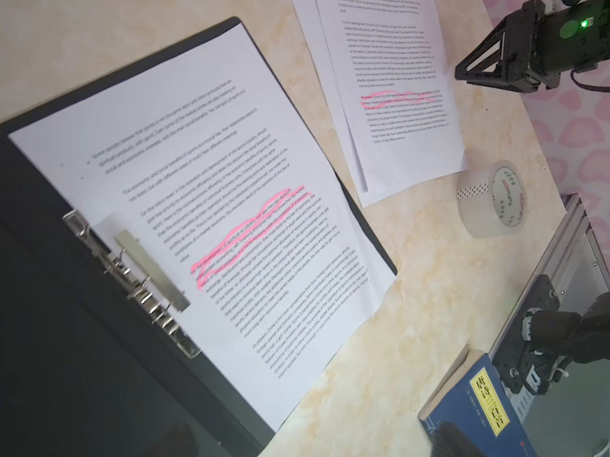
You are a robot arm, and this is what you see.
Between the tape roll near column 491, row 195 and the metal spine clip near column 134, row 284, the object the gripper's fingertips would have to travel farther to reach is the tape roll.
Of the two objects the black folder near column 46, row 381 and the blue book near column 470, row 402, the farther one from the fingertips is the blue book.
